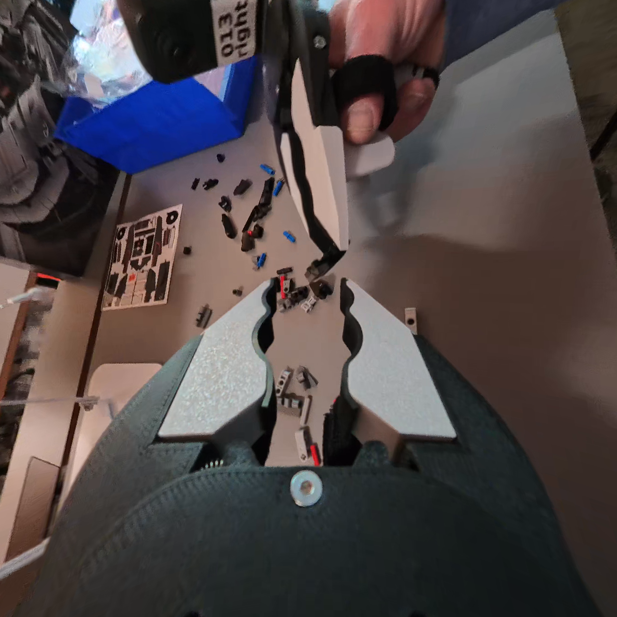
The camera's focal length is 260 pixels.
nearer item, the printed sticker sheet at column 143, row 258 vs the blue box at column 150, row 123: the blue box
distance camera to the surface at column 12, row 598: 35.0 cm
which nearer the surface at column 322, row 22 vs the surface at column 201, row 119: the surface at column 322, row 22
